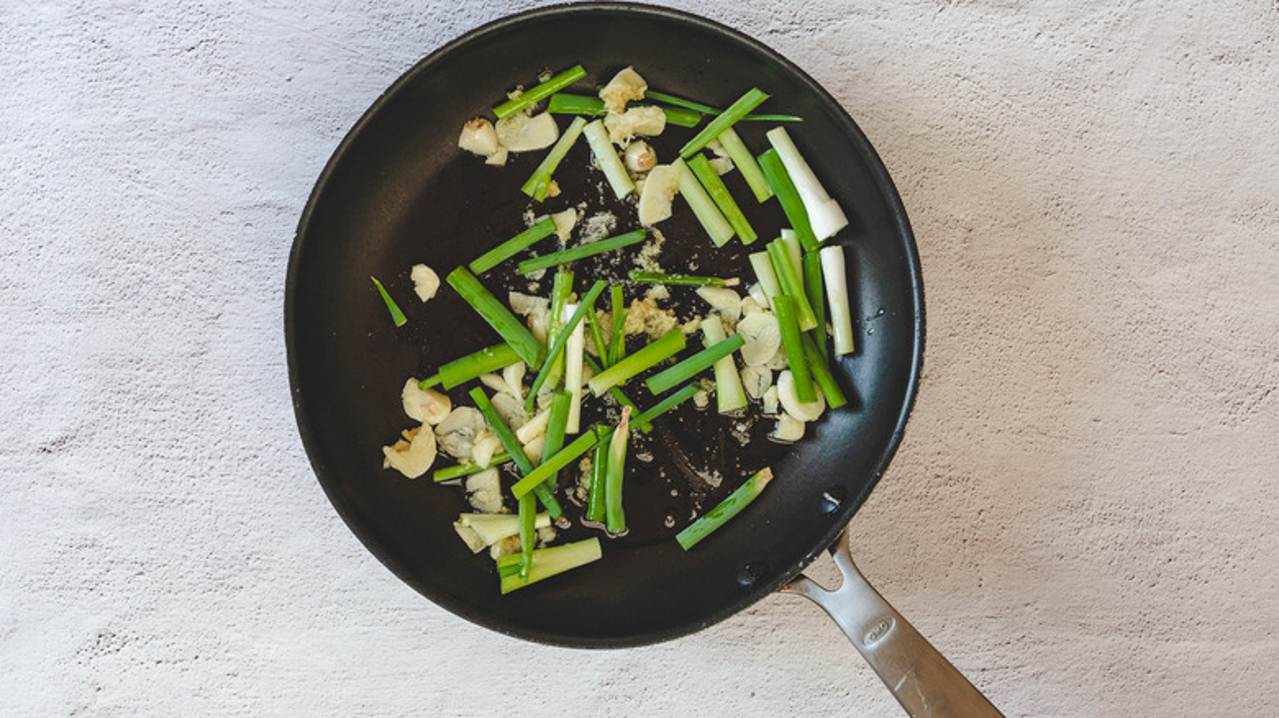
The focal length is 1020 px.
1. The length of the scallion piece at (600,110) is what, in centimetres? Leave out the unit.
6.8
